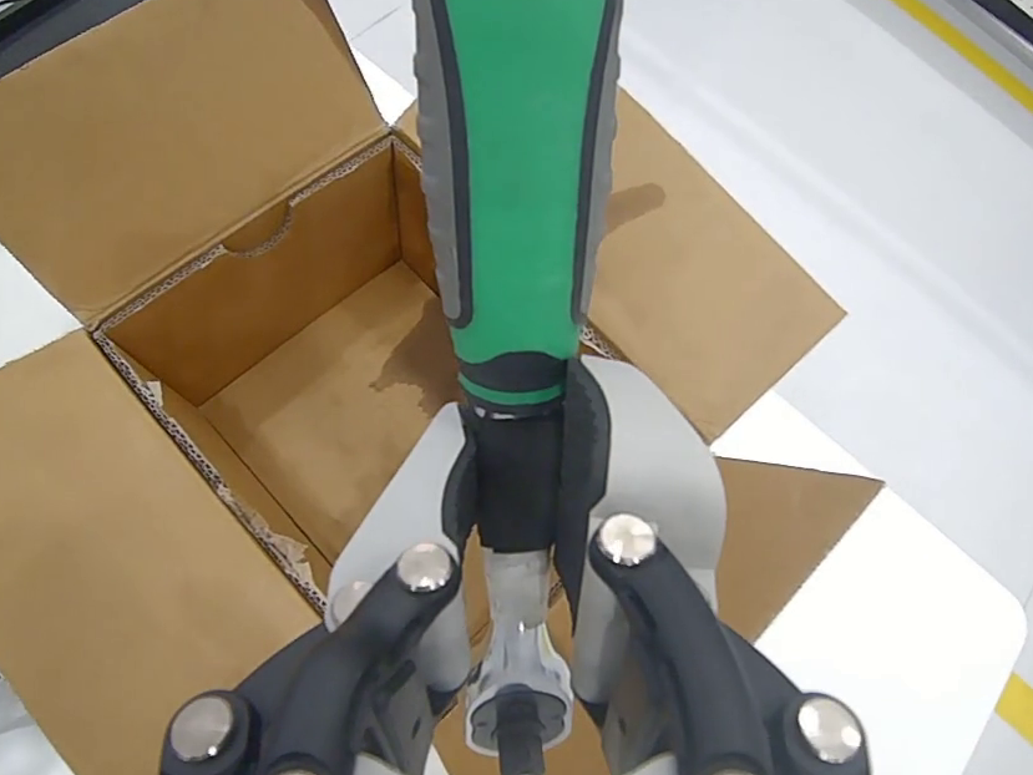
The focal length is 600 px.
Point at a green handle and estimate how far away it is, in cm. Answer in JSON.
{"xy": [515, 8], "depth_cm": 7.6}
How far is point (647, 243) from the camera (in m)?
0.387
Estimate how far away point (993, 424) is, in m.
1.361
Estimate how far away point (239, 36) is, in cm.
33.8
